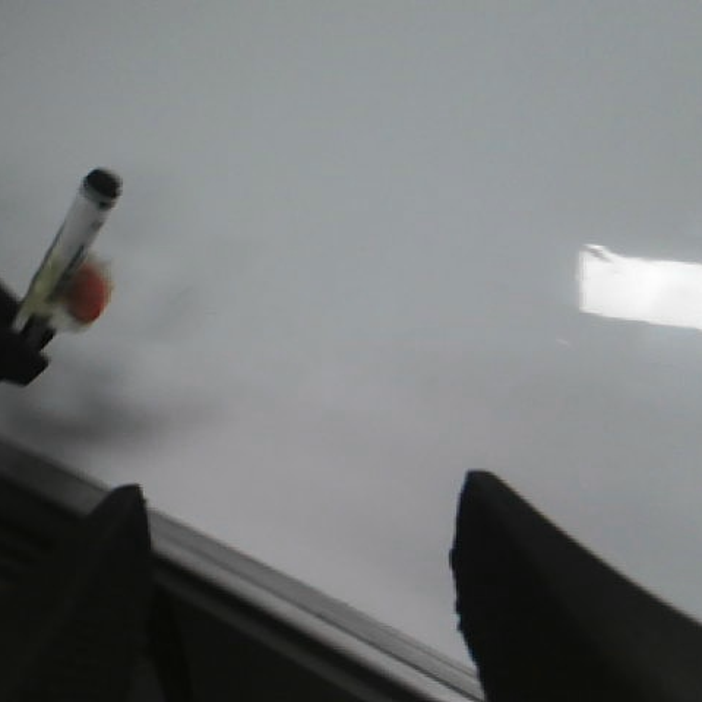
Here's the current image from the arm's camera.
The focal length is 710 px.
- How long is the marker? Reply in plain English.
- That's around 0.082 m.
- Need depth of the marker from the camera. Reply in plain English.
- 0.311 m.
